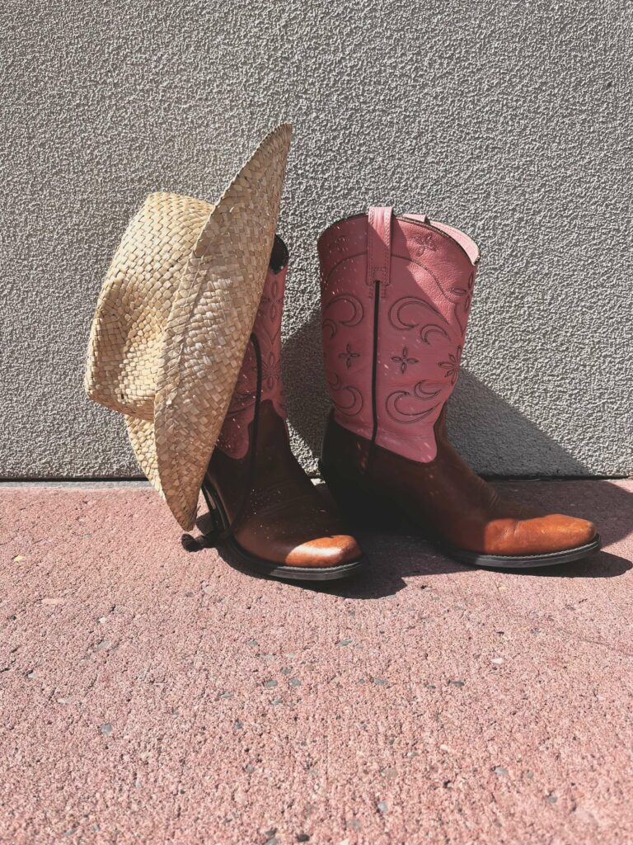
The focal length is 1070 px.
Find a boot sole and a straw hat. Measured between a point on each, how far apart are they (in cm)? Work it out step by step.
Boot sole: at (463, 556), depth ≈ 101.4 cm
Straw hat: at (185, 320), depth ≈ 92.5 cm
Difference in the image plane ≈ 33.1 cm
Depth difference = 101.4 − 92.5 = 8.9 cm
Distance = √(difference in the image plane² + depth difference²) = √(33.1² + 8.9²) = 34.3 cm
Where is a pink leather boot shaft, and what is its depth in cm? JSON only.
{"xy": [394, 324], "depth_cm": 102.2}
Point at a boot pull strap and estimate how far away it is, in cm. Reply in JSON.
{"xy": [379, 247], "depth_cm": 100.7}
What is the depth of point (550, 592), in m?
0.960
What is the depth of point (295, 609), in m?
0.932
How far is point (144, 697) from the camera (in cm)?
82.4
